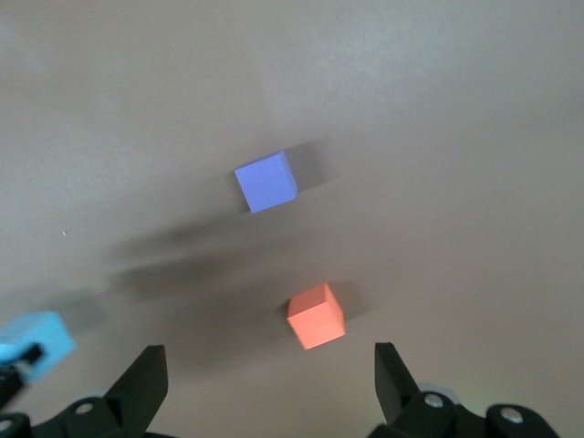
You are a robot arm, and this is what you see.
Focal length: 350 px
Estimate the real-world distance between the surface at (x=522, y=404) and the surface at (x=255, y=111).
Approx. 25.6 in.

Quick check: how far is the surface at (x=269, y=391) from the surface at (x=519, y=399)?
Approx. 16.8 in.

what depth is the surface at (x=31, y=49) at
Approx. 18.3 in.

